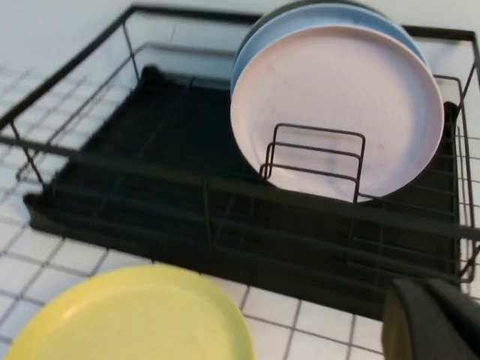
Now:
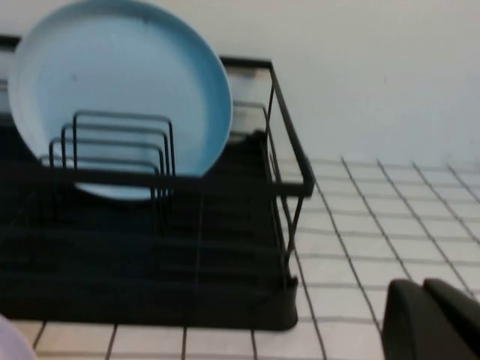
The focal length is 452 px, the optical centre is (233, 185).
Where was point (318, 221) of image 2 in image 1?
out of view
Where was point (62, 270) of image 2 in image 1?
[263, 241]
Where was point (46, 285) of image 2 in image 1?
[254, 256]
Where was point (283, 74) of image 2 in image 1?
out of view
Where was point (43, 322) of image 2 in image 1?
[248, 286]
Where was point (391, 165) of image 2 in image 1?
out of view
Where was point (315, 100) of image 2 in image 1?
out of view
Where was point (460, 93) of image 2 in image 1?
out of view
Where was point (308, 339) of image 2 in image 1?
hidden
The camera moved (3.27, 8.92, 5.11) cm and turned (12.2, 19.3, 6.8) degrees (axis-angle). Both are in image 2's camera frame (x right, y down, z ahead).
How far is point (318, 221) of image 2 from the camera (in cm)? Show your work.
In image 1: out of view, so can't triangulate
Depth ≈ 49.5 cm
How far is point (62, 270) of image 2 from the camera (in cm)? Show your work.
In image 1: (263, 241)
Lens distortion: small
With the camera's turn undone = (263, 241) rotated by (-12.2, -19.3, -6.8) degrees = (118, 353)
Parallax in y = 353 - 270 = 83 px
Pixels from centre = 353 - 185 = 168 px
Depth = (focal length × move down - pixels from centre × move ahead) / parallax = (452 × 8.92 - 168 × 5.11) / 83 = (4031.84 - 858.48) / 83 = 3173.36 / 83 = 38.2 cm
